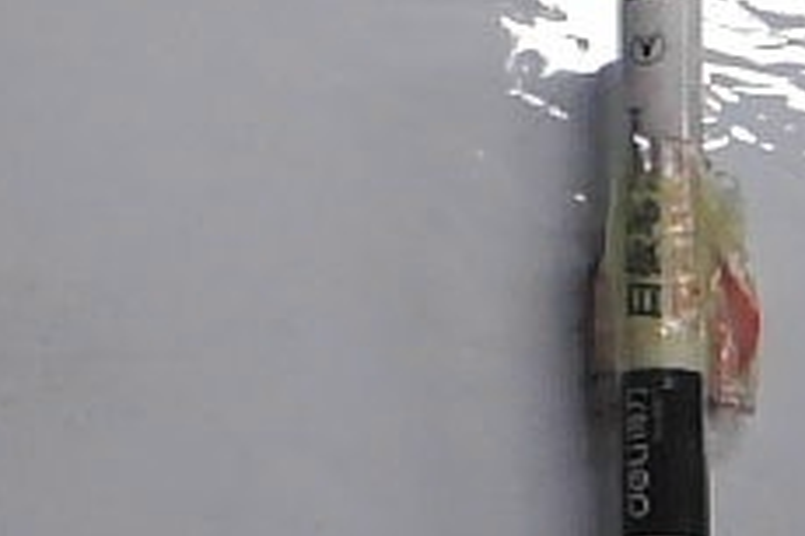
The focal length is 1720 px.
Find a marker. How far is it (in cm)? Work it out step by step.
Position in the image: (656, 239)
Opposite edges: (614, 336), (708, 336)
Size in the image = 708 − 614 = 94 px
Actual size ≈ 1.6 cm
Distance from the camera = focal length × actual size ÷ size in the image = 1720 × 1.6 ÷ 94 = 29.3 cm
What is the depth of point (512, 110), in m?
0.33
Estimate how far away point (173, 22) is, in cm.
33.5
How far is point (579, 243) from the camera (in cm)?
32.2
